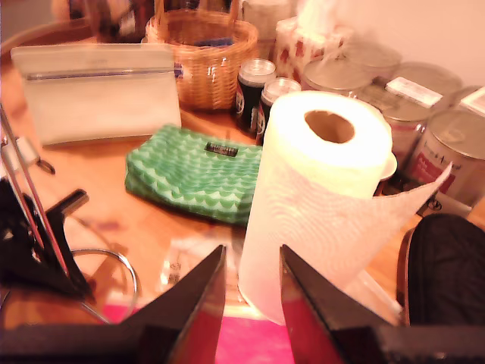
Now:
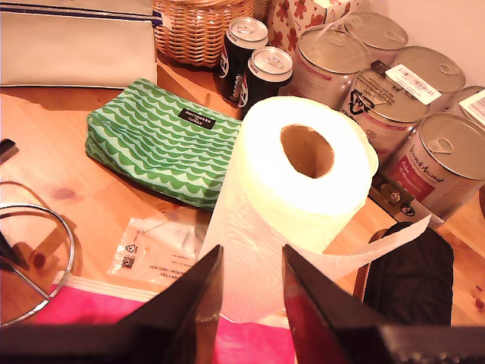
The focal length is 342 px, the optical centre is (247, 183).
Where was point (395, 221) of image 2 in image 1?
[423, 217]
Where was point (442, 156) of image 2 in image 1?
[455, 144]
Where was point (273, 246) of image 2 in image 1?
[315, 203]
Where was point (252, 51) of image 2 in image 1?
[264, 84]
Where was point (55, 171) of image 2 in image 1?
[100, 207]
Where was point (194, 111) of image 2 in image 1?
[218, 144]
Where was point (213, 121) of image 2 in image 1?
[236, 150]
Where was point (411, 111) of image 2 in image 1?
[418, 111]
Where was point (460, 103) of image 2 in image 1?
[462, 100]
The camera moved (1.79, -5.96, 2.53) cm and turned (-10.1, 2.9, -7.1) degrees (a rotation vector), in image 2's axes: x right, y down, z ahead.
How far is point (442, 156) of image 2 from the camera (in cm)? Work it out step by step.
In image 1: (455, 144)
Lens distortion: small
Corrected for the turn = (455, 144) rotated by (10.1, -2.9, 7.1) degrees = (445, 109)
Disparity in y = 109 − 156 = -47 px
Pixels from centre = 109 − 183 = -74 px
Depth = (focal length × move down − pixels from centre × move ahead) ÷ disparity = (342 × (-5.96) − (-74) × 2.53) ÷ (-47) = (-2038.32 − (-187.22)) ÷ (-47) = -1851.1 ÷ (-47) = 39.4 cm
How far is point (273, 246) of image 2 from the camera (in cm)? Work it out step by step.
In image 1: (315, 203)
Lens distortion: small
Corrected for the turn = (315, 203) rotated by (10.1, -2.9, 7.1) degrees = (298, 150)
Disparity in y = 150 − 246 = -96 px
Pixels from centre = 150 − 183 = -33 px
Depth = (focal length × move down − pixels from centre × move ahead) ÷ disparity = (342 × (-5.96) − (-33) × 2.53) ÷ (-96) = (-2038.32 − (-83.49)) ÷ (-96) = -1954.83 ÷ (-96) = 20.4 cm
